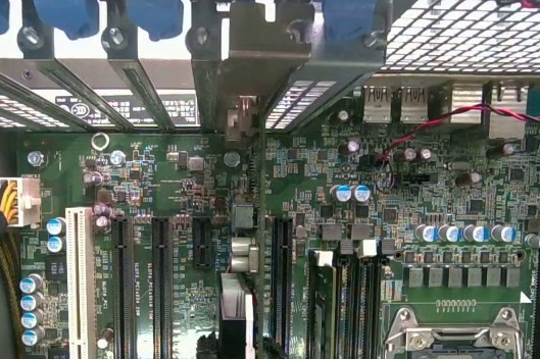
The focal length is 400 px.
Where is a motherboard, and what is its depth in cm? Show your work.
Pixel: (388, 268)
Edges: (24, 295), (537, 280)
Size in the image = sqrt((537 - 24)**2 + (295 - 280)**2) = 513 px
Actual size ~ 27.1 cm
Distance = focal length * actual size / size in the image = 400 * 27.1 / 513 = 21.1 cm
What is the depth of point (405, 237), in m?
0.211
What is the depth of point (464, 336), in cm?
21.4
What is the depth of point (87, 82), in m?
0.118
